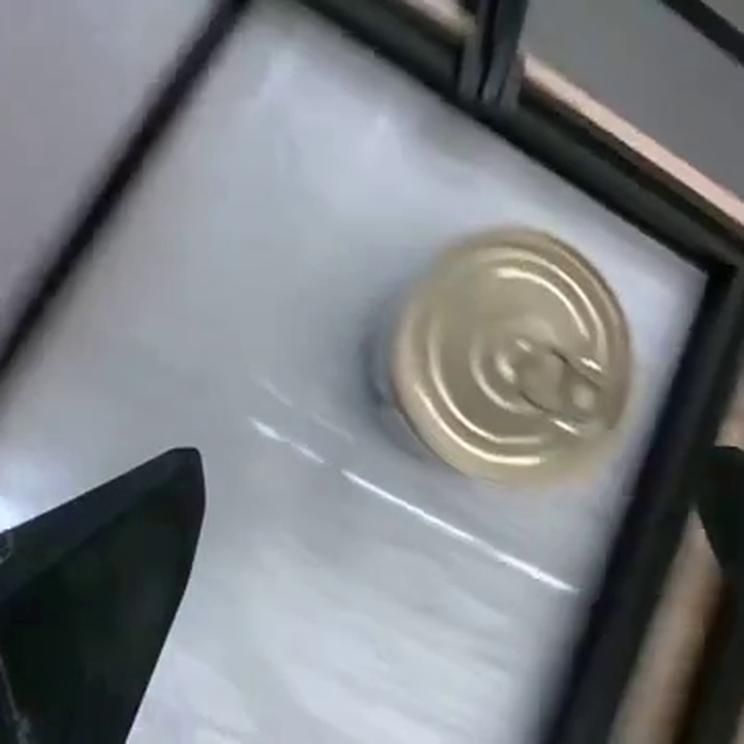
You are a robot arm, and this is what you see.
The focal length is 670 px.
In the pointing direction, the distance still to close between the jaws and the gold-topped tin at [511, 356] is 10.9 centimeters.
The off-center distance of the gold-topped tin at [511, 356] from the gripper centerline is 2.5 centimeters to the right.
